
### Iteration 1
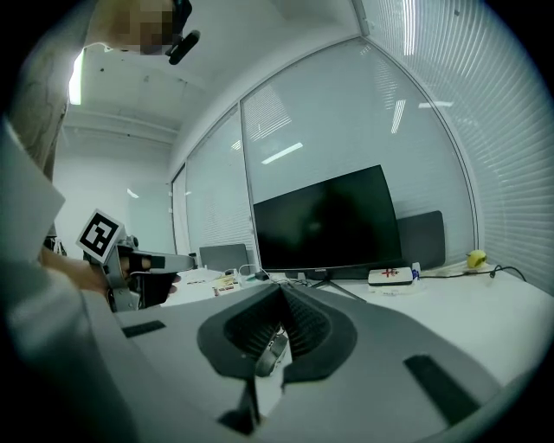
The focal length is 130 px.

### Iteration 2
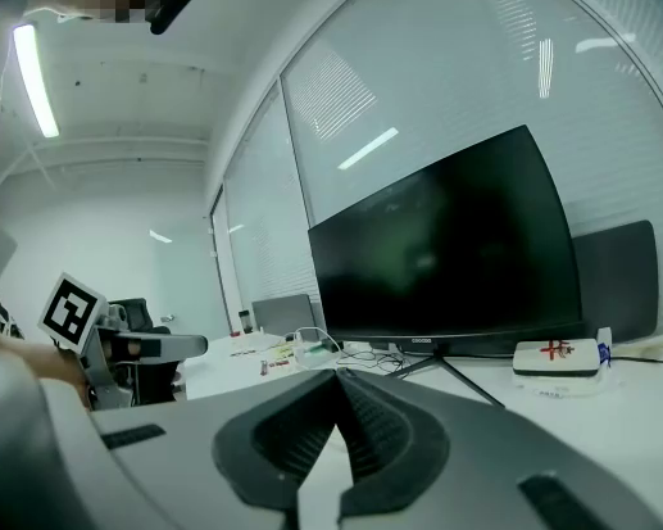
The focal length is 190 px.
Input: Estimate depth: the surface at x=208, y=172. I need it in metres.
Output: 2.48
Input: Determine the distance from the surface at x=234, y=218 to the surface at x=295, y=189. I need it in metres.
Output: 1.06
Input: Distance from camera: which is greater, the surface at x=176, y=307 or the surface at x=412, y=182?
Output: surface at x=176, y=307
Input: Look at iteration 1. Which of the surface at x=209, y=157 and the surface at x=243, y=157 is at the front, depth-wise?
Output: surface at x=243, y=157
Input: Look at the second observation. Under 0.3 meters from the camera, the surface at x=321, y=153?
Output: no
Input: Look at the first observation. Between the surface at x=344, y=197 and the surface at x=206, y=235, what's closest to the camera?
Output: surface at x=344, y=197
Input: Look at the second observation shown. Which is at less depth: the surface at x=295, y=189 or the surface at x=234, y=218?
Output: surface at x=295, y=189
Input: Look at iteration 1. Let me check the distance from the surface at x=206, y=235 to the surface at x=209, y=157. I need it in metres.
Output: 0.89
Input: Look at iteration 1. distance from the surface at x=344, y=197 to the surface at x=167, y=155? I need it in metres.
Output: 3.65
